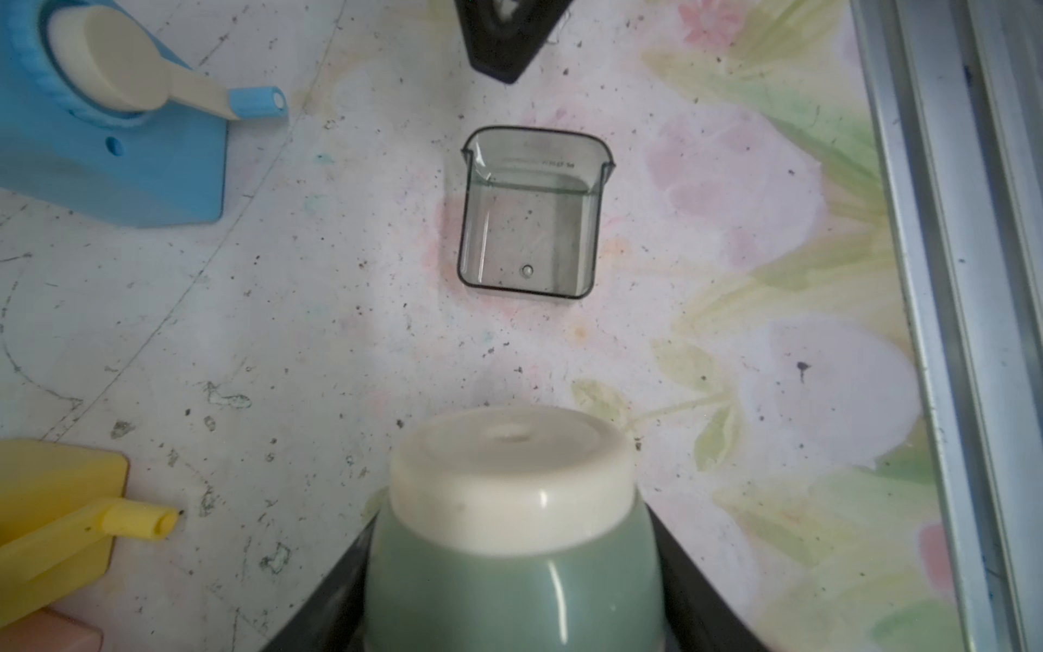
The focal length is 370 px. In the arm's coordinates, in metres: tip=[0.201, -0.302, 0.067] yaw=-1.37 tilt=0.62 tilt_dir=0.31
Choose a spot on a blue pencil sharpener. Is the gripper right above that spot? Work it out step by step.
Blue pencil sharpener: at (114, 123)
Going straight down, the gripper lands at: (525, 468)
Error right in the picture ≈ -0.129 m
Error up in the picture ≈ 0.112 m
Picture right, in the arm's axes = (cos(yaw), sin(yaw)) = (cos(-1.37), sin(-1.37)) = (0.199, -0.980)
Picture up, in the arm's axes = (-sin(yaw), cos(yaw)) = (0.980, 0.199)
Move = error right × picture right + error up × picture up = -0.129 × (0.199, -0.980) + 0.112 × (0.980, 0.199) = (0.084, 0.149) m
New position = tip + move = (0.201, -0.302) + (0.084, 0.149) = (0.285, -0.153) m
Length of the move = √(0.084² + 0.149²) = 0.171 m
Lined up (within 0.02 m)? 0.171 ≥ 0.02, so no
